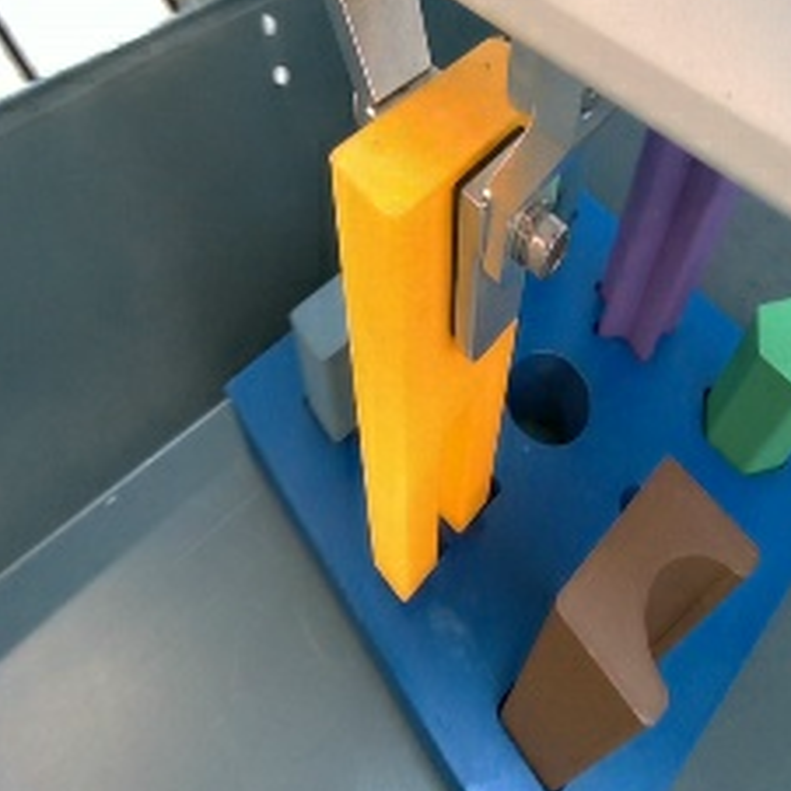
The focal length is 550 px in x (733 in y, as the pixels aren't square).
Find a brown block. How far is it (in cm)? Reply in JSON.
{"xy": [628, 631], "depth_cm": 12.7}
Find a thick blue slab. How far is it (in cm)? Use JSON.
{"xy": [421, 663], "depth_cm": 22.1}
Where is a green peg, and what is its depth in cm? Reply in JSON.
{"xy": [789, 383], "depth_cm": 22.2}
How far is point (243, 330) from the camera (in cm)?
33.0
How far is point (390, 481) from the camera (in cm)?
17.8
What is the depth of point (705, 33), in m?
0.061
